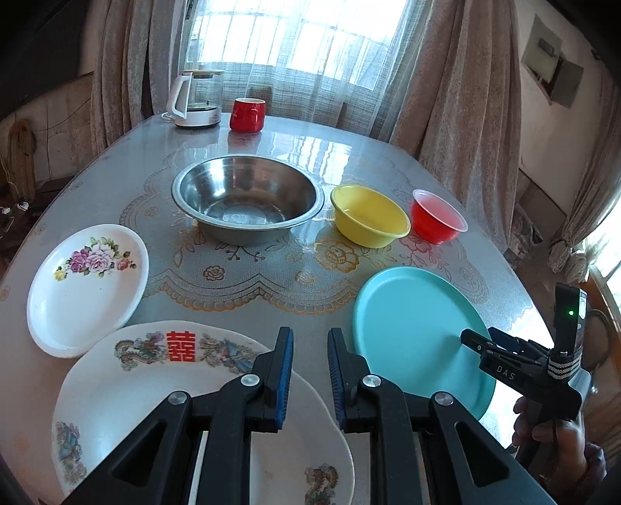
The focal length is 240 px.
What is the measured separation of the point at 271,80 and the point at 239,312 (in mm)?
1068

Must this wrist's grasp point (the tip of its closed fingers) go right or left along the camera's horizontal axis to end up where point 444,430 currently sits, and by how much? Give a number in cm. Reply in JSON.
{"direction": "right", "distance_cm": 3.9}

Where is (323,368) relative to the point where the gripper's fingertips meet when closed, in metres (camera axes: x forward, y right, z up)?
(0.057, 0.013, -0.046)

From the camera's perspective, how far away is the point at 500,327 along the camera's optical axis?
0.278m

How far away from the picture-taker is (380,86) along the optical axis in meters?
0.845

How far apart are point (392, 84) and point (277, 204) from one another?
1043 mm

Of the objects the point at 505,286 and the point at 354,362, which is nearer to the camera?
the point at 354,362

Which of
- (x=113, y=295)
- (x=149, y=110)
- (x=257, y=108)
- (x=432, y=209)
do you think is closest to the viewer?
(x=113, y=295)

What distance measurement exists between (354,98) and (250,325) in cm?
113.8

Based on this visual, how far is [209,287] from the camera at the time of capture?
0.694ft

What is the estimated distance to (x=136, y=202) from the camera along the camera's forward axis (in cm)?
26.4

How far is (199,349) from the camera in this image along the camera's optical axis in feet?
0.455

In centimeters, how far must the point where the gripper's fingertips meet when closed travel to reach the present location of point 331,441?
7.1

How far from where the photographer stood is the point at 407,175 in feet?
1.935

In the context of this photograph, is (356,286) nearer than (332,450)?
No

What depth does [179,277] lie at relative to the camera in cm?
20.9

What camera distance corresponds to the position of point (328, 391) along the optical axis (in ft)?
0.571

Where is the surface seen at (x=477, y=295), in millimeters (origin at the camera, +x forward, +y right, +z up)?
(312, 271, -39)

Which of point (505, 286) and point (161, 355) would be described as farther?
point (505, 286)

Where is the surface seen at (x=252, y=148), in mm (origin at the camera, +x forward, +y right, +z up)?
(453, -121, 262)

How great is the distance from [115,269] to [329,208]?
299 millimetres

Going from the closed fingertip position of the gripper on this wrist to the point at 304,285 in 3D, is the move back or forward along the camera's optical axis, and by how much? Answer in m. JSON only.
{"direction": "forward", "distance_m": 0.112}

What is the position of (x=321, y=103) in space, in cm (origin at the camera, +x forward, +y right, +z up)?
(88.8, 6.0, 75.9)

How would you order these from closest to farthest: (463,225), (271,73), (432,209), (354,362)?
(354,362) < (463,225) < (432,209) < (271,73)

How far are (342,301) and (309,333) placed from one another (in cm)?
5.3

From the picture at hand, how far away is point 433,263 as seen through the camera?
332mm

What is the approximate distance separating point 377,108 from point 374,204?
3.026 ft
